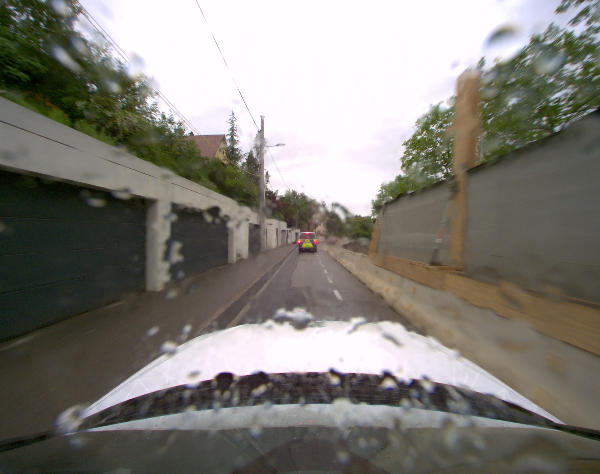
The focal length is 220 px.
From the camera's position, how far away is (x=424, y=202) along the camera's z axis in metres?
4.77

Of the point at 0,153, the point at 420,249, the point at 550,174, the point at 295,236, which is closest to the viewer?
the point at 550,174

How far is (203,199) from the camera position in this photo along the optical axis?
7857 mm

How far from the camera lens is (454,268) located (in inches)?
132

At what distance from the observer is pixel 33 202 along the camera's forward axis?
3.20 m

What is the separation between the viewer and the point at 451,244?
378cm

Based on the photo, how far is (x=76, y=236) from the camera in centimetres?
385

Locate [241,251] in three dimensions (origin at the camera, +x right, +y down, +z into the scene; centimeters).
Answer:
(-367, 90, 1314)

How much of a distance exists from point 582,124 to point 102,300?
7200 mm

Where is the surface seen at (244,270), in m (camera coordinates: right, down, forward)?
(-2.45, 1.41, 9.14)

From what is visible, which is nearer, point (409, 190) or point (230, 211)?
point (409, 190)

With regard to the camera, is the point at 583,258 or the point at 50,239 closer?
the point at 583,258

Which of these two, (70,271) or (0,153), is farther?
(70,271)

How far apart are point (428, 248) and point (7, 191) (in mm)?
6526

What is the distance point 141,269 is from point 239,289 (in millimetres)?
2351

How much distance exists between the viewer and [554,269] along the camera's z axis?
7.25 ft

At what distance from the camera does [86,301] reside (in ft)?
13.2

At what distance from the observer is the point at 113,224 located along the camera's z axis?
456cm

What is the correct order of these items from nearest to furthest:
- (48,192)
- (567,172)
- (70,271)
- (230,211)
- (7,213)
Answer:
(567,172), (7,213), (48,192), (70,271), (230,211)

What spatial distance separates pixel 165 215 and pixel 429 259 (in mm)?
6075

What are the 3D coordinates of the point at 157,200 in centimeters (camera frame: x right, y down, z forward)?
(-364, -87, 556)

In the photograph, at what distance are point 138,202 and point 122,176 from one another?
2.97 feet

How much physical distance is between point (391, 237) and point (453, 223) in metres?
2.87
